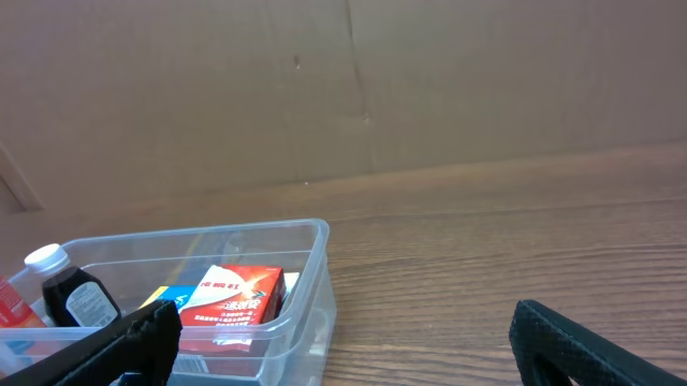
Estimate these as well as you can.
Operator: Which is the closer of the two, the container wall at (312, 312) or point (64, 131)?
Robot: the container wall at (312, 312)
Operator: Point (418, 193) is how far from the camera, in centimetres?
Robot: 53.8 cm
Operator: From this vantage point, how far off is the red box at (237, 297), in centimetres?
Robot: 28.4 cm
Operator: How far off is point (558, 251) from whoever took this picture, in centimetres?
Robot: 36.2 cm
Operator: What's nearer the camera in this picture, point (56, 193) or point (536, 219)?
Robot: point (536, 219)
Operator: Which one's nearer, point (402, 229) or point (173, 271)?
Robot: point (173, 271)
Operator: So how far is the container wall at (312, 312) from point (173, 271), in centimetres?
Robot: 21.0 cm
